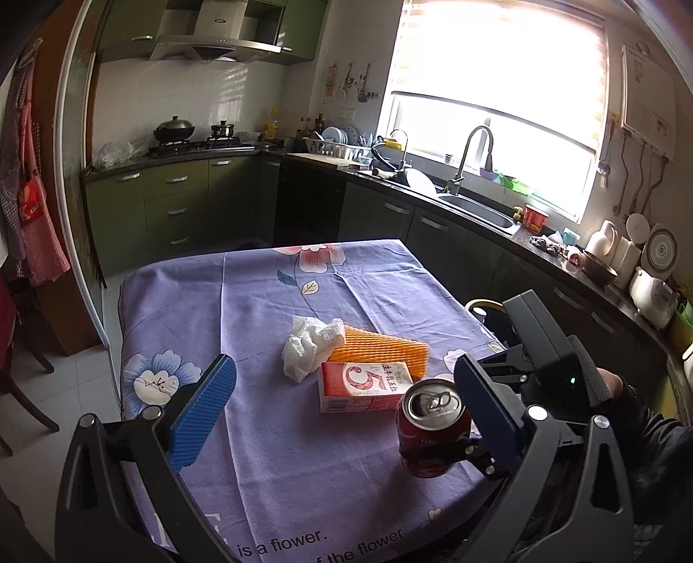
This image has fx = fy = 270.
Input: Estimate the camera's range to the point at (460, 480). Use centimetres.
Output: 23.1 cm
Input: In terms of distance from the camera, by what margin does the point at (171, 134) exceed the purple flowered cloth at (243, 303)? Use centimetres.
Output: 90.2 cm
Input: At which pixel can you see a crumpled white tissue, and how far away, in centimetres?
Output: (310, 347), 34.2 cm
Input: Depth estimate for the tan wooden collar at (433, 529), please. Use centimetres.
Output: not in this picture
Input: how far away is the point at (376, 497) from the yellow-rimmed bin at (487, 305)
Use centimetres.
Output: 62.5 cm
